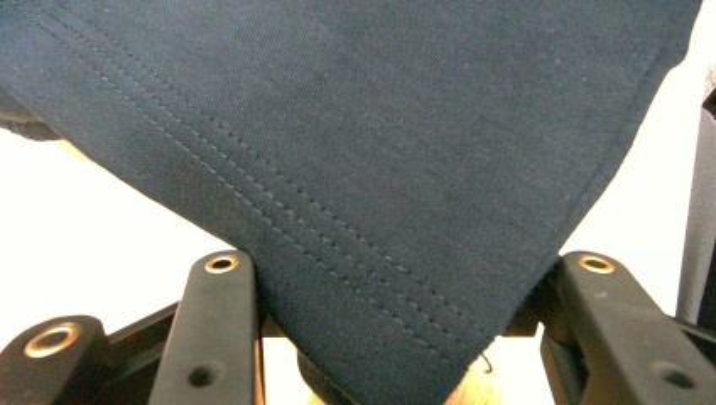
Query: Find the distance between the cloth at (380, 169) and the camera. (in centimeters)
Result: About 8.9 cm.
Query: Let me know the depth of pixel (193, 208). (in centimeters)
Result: Roughly 9.1 cm from the viewpoint.
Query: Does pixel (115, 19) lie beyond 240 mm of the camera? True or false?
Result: False.
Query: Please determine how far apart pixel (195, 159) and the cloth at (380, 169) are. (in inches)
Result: ~1.8 in
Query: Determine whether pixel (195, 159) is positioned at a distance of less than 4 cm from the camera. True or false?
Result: False.
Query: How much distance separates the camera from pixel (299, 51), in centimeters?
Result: About 10.3 cm.
